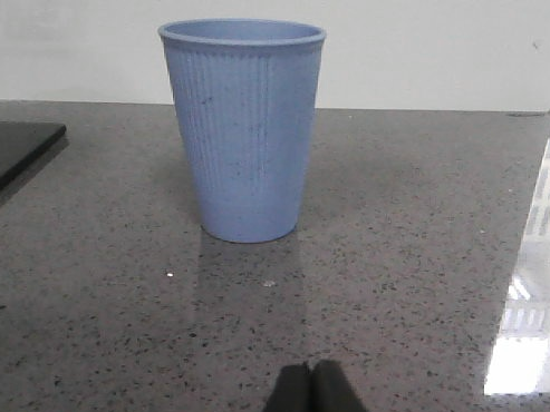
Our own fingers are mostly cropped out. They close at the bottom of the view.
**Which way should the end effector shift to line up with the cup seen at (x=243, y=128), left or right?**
left

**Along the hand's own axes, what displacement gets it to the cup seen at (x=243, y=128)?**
3.5 cm to the left; 3.5 cm up; 16.9 cm forward

